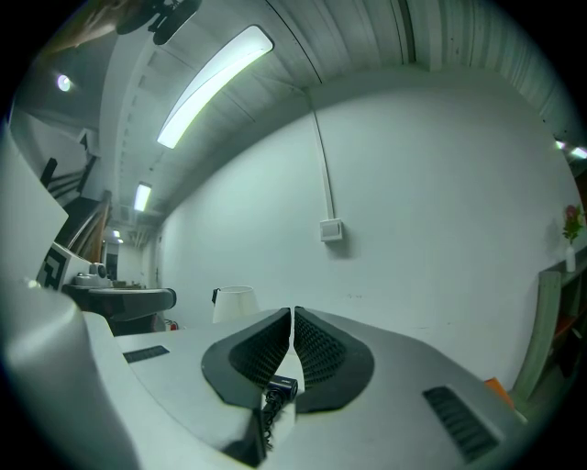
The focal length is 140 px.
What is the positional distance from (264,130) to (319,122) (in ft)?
1.673

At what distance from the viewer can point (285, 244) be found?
68.6 centimetres

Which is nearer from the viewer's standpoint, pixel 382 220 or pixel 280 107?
pixel 382 220

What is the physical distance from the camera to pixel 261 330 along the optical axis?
0.235 ft

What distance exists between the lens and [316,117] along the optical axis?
72.3 centimetres

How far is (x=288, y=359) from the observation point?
1.710ft

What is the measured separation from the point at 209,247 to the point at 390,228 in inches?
48.62

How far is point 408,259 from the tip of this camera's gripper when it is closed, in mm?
523

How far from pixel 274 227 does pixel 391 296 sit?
62.1cm

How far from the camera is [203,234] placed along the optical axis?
3.775 feet

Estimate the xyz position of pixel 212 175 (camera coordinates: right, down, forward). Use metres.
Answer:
(-0.871, -0.641, 1.263)

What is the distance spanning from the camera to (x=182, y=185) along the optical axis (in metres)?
1.812

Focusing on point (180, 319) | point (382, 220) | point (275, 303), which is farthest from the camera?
point (180, 319)

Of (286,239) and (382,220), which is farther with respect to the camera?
(286,239)

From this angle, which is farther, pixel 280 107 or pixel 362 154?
pixel 280 107

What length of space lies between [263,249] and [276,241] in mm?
95

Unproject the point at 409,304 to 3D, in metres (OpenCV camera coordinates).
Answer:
(0.414, 0.245, 0.387)

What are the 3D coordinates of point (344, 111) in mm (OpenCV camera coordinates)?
(294, -746, 633)

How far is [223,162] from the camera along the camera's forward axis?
3.918 ft

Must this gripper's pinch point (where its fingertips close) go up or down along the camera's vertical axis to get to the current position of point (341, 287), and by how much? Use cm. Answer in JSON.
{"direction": "down", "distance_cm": 15.3}

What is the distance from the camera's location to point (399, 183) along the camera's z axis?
0.464m

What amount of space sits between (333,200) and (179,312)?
2.100 metres

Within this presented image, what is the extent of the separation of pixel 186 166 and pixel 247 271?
5.991ft

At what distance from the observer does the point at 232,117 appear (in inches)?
40.79

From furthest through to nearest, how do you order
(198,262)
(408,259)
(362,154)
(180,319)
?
(180,319) → (198,262) → (362,154) → (408,259)

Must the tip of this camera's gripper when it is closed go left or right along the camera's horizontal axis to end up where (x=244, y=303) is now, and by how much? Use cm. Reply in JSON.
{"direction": "left", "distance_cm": 17.2}

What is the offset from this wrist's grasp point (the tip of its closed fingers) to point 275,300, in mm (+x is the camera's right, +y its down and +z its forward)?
(-92, 272, 557)
